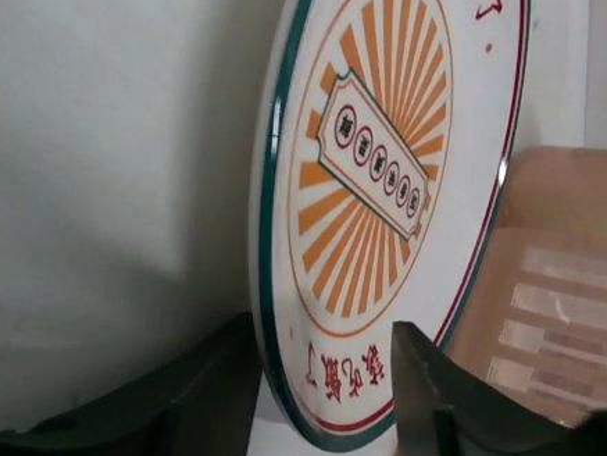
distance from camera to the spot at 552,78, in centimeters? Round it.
43 cm
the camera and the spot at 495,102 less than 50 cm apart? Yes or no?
yes
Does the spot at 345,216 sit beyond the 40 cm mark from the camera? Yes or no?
no
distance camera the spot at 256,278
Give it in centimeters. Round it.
11 cm
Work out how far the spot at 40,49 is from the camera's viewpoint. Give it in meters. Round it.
0.08 m
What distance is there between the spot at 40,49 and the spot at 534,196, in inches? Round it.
11 in
